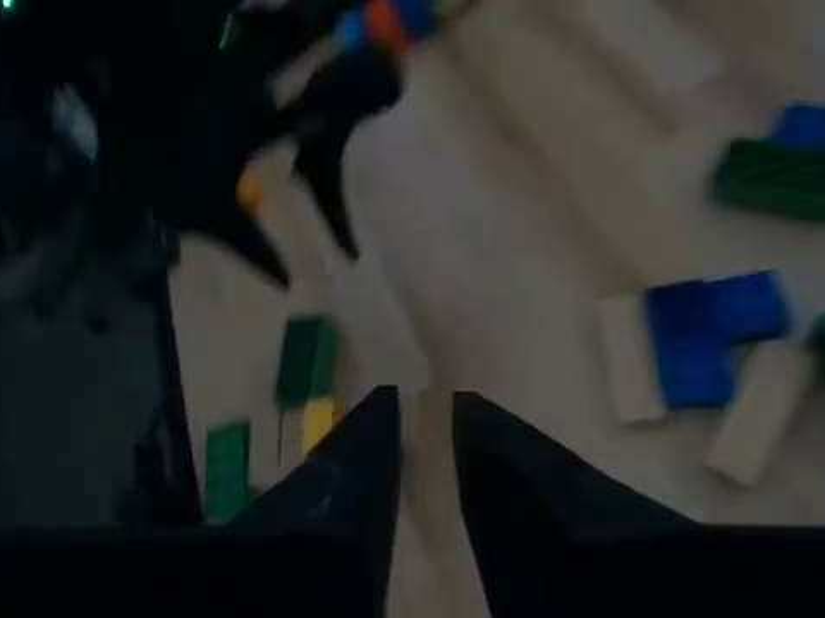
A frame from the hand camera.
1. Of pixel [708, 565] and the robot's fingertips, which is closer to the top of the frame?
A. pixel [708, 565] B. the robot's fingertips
B. the robot's fingertips
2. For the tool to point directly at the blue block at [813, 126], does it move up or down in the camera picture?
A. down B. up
B. up
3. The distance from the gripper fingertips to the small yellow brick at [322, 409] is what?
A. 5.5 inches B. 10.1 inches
B. 10.1 inches
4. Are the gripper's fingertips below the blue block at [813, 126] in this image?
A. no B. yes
B. yes
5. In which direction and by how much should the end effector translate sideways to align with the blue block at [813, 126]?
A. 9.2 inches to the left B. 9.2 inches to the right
B. 9.2 inches to the right
